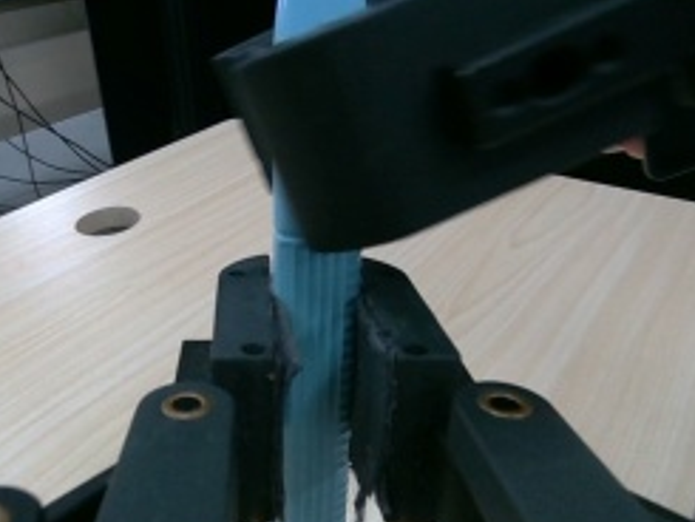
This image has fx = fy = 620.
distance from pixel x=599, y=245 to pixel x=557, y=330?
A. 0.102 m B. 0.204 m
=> A. 0.102 m
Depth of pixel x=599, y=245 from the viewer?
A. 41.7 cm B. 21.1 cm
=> A. 41.7 cm
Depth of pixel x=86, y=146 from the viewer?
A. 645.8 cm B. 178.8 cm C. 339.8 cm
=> B. 178.8 cm
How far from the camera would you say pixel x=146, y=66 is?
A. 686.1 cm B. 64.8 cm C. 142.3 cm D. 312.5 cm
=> C. 142.3 cm
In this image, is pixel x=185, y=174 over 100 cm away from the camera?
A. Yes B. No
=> B. No
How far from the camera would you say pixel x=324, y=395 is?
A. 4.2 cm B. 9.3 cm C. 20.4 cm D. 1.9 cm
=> B. 9.3 cm
